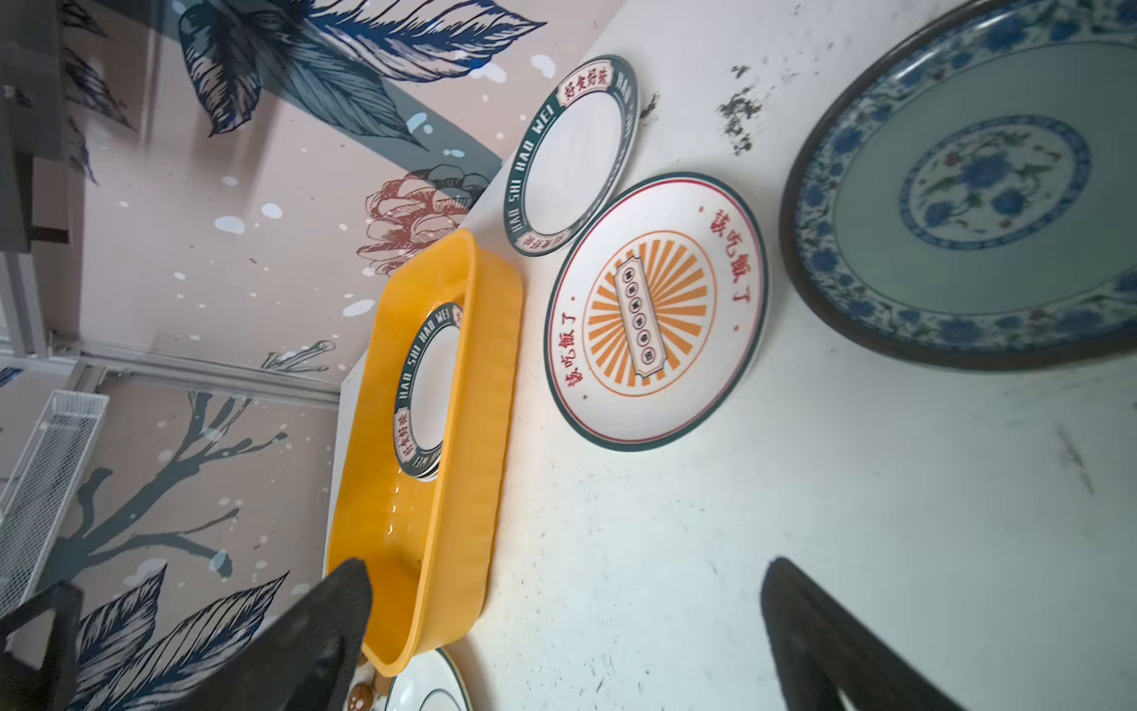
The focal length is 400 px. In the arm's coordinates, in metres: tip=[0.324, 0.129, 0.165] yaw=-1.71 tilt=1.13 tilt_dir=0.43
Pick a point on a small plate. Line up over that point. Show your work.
Small plate: at (985, 184)
Spot straight below the gripper: (802, 552)
Error right in the picture ≈ 0.103 m
Error up in the picture ≈ 0.133 m
Picture right, in the arm's axes = (cos(yaw), sin(yaw)) = (cos(-1.71), sin(-1.71)) = (-0.139, -0.990)
Picture up, in the arm's axes = (-sin(yaw), cos(yaw)) = (0.990, -0.139)
Move = error right · picture right + error up · picture up = 0.103 · (-0.139, -0.990) + 0.133 · (0.990, -0.139) = (0.117, -0.120) m
New position = tip + move = (0.324, 0.129) + (0.117, -0.120) = (0.441, 0.009) m
Length of the move = √(0.117² + (-0.120)²) = 0.168 m
Lined up before moving (within 0.02 m)? 0.168 ≥ 0.02, so no
